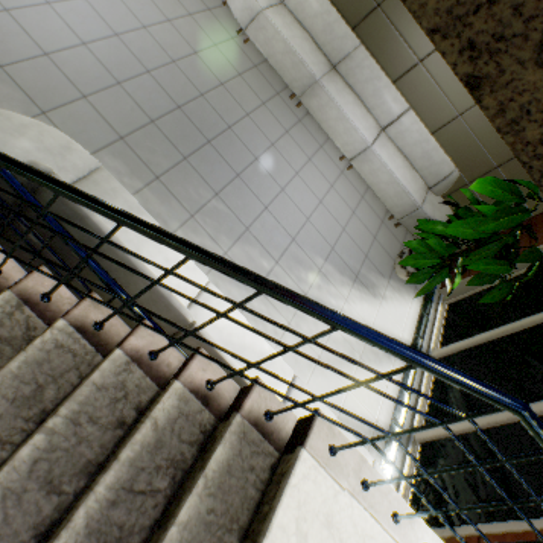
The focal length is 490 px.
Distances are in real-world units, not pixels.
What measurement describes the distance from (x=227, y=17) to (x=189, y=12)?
0.80m

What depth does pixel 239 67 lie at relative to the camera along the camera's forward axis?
6.54m

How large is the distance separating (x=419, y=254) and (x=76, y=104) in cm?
422

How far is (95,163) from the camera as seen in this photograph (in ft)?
11.8

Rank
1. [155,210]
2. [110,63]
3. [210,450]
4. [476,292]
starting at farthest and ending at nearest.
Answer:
1. [476,292]
2. [110,63]
3. [155,210]
4. [210,450]

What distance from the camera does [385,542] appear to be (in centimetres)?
244

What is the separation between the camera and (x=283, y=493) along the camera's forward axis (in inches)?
85.2

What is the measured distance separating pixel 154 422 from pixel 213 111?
4.36 metres

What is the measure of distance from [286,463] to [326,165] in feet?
17.5

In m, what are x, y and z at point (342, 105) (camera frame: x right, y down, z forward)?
(1.05, -2.42, 6.82)

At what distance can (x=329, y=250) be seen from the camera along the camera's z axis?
620 centimetres

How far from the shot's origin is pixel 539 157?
130cm

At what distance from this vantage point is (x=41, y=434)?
214 cm

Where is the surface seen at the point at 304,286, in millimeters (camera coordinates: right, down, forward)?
(397, 148, 5592)

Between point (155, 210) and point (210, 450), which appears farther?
point (155, 210)

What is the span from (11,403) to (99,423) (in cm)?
39

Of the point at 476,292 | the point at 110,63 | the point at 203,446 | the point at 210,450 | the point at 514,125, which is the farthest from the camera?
the point at 476,292

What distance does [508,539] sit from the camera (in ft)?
13.0

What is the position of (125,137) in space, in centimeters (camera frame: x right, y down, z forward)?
(-141, -132, 470)

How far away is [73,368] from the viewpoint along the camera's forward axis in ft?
8.21

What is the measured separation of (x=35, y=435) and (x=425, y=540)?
1.97 meters

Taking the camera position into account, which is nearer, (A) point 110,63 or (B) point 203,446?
(B) point 203,446

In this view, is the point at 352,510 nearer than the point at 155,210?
Yes
